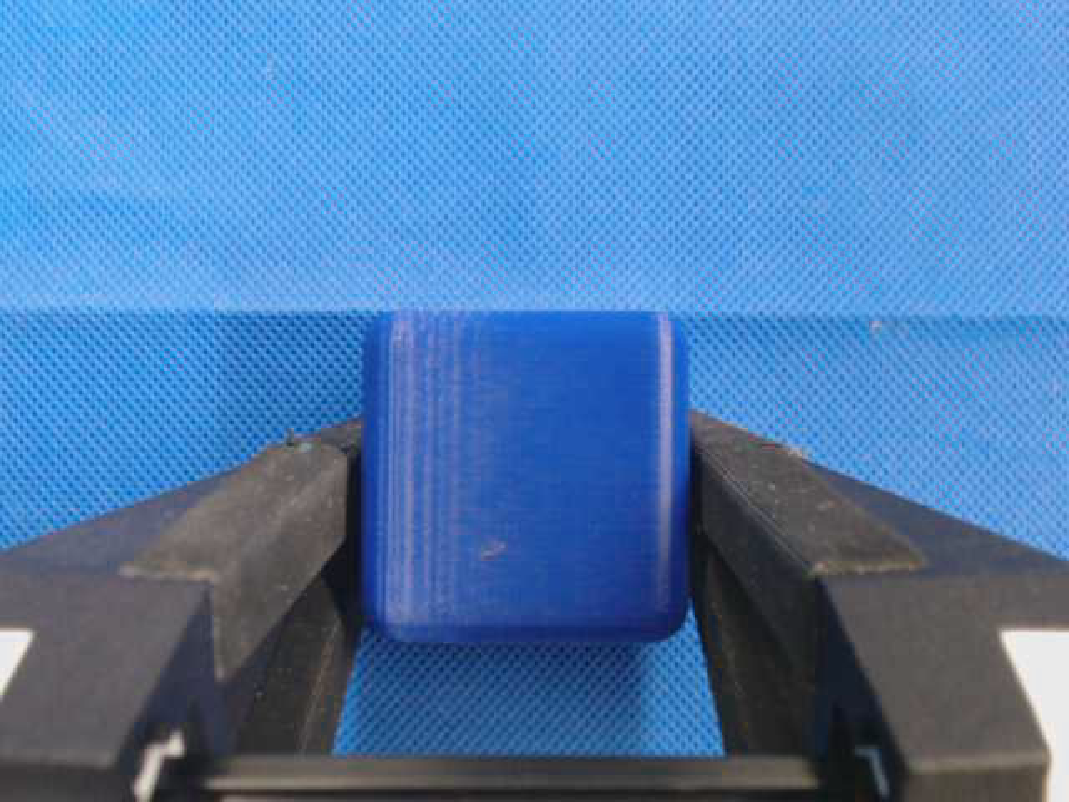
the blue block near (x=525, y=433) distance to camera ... 5 inches
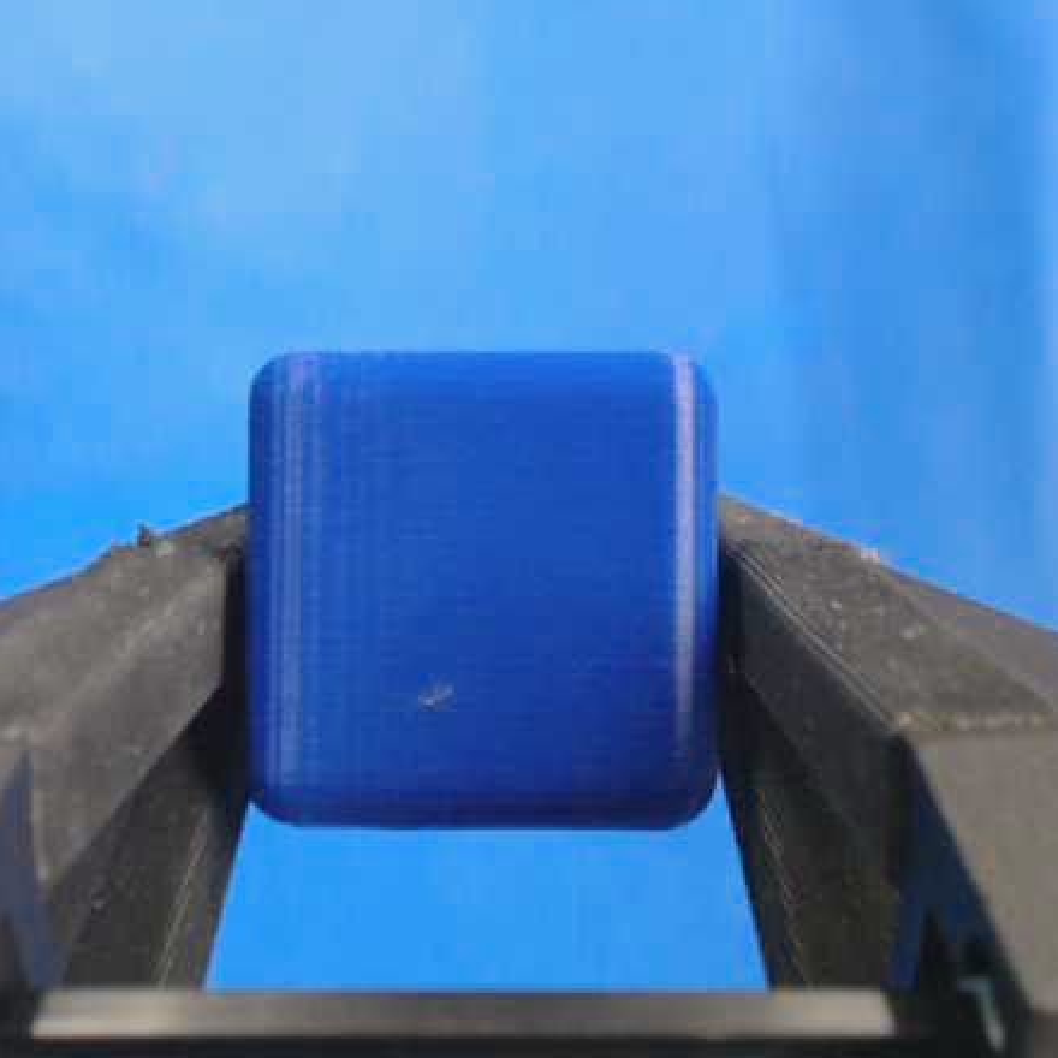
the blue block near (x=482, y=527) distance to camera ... 5 inches
